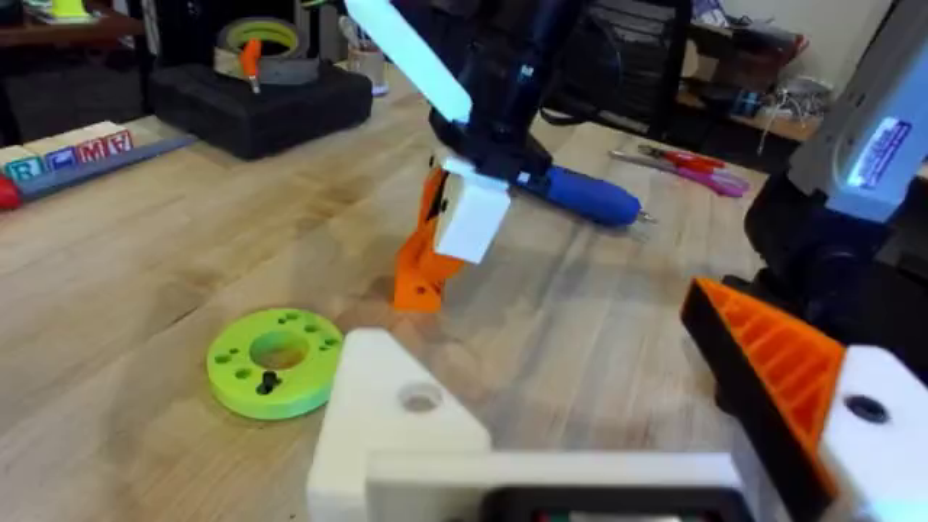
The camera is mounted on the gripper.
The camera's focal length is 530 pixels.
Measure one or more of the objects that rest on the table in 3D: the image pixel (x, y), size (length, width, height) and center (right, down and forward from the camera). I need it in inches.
1. lime green plastic ring: [271, 363], [3.4, 3.2, 0.9], [-4.9, 2.7, 13.9] in

